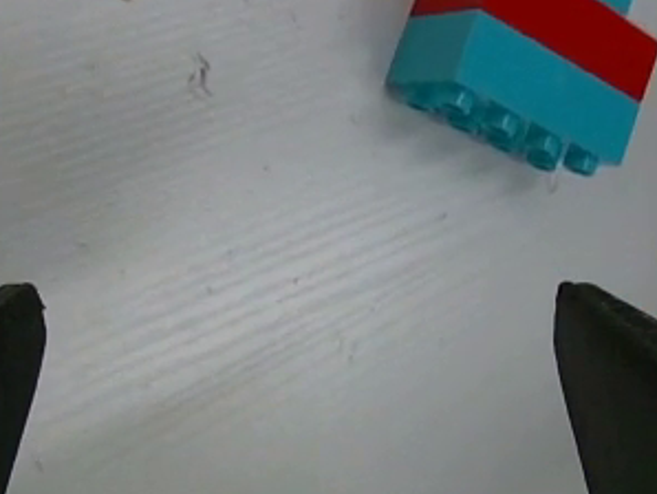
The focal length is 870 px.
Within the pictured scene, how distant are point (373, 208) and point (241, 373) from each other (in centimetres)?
5.8

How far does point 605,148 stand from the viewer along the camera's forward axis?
9.39 inches

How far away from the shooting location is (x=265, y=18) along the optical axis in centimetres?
21.8

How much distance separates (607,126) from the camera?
0.238 metres

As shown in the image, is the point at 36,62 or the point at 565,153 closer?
the point at 36,62

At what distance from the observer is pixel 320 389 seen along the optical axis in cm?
24.4

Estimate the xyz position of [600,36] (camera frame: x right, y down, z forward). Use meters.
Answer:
(0.074, -0.057, 0.231)

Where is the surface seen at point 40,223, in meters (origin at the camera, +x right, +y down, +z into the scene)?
(-0.067, -0.005, 0.200)

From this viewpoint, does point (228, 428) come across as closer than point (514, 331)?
Yes

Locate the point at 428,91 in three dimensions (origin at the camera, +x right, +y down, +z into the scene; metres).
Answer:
(0.026, -0.041, 0.226)

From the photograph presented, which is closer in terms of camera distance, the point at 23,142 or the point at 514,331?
the point at 23,142

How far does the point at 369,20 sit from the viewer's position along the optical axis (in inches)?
9.14

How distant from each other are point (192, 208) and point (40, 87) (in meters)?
0.047

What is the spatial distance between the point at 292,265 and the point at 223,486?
6.2 centimetres

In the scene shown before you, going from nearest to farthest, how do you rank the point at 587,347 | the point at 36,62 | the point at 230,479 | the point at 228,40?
the point at 587,347 → the point at 36,62 → the point at 228,40 → the point at 230,479

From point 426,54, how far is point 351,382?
0.309 ft

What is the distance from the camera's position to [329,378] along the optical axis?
24.5 centimetres

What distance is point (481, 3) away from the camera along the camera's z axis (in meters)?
0.212

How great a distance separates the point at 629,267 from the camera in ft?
0.966

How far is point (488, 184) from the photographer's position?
0.260 m

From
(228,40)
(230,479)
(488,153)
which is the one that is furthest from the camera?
(488,153)

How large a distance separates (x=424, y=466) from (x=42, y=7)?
0.170 m

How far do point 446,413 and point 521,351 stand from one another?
3.3cm
